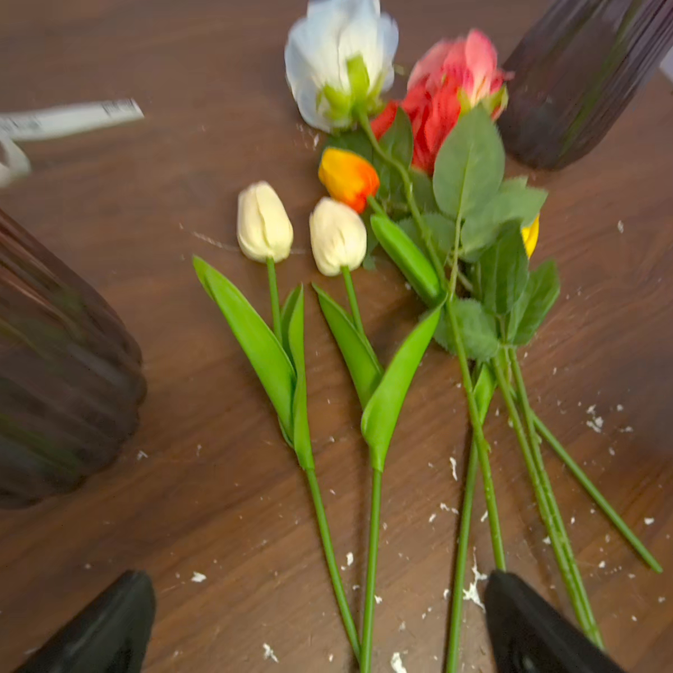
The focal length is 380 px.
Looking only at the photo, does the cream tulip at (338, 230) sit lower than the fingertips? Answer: no
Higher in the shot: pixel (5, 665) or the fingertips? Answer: the fingertips
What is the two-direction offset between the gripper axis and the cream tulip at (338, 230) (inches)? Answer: 0.6 inches right, then 2.0 inches up
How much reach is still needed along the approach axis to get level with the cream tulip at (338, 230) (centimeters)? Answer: 18.6 centimeters
